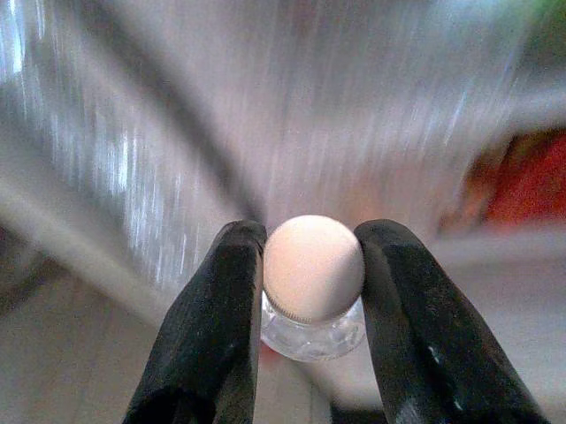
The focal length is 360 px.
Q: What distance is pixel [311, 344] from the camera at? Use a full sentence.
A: Pixel [311, 344] is at a depth of 0.108 m.
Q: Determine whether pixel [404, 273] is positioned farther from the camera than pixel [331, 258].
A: No
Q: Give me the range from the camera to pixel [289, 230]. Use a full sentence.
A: The camera is separated from pixel [289, 230] by 0.095 m.
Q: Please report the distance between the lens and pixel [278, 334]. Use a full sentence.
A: Looking through the camera, pixel [278, 334] is about 0.106 m away.
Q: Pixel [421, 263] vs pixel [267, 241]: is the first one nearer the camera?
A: Yes
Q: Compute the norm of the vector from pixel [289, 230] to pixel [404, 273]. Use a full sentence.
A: The actual distance between pixel [289, 230] and pixel [404, 273] is close to 0.034 m.
